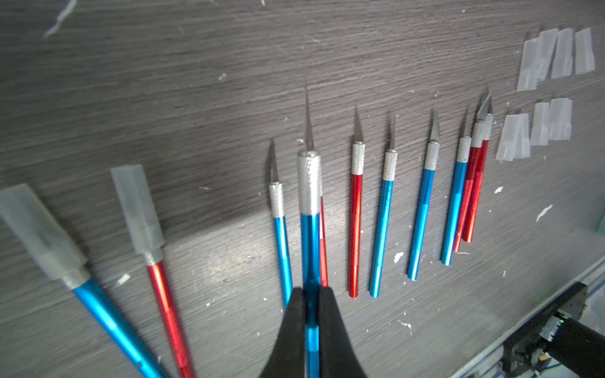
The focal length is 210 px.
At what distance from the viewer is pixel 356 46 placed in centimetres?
13.1

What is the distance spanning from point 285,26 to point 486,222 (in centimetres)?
25.7

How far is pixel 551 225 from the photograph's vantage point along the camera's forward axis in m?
0.278

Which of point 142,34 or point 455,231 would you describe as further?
point 455,231

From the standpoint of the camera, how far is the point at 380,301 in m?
0.188

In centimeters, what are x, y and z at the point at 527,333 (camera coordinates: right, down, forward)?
(30.5, 19.8, 29.4)

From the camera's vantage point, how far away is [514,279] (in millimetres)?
271

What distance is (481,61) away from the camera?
173 mm

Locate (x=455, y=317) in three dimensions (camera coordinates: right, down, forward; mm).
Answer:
(166, 144, 238)

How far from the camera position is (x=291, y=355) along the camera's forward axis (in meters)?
0.060

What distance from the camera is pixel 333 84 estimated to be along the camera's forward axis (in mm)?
131

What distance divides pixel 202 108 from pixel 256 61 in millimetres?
37

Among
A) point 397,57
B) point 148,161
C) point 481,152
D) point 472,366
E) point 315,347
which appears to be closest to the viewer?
point 315,347

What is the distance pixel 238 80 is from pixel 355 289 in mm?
158

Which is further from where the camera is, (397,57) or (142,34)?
(397,57)

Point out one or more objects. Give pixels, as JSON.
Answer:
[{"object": "blue knife", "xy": [309, 183]}]

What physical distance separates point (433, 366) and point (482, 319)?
0.274 ft

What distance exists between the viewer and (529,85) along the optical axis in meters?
0.188
